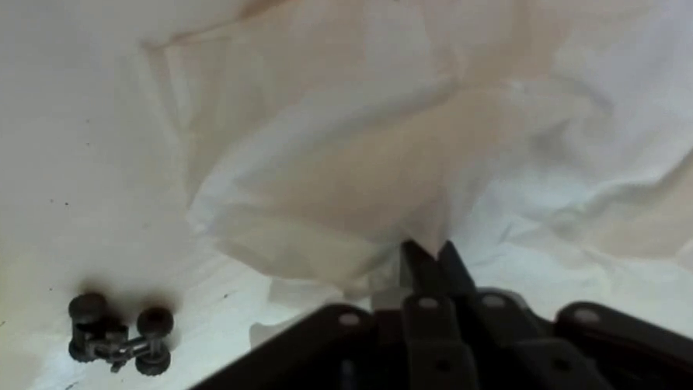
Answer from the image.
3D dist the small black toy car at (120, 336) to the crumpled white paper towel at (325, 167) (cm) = 10.8
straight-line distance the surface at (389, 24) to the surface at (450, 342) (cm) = 9.2
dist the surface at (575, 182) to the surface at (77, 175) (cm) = 16.3
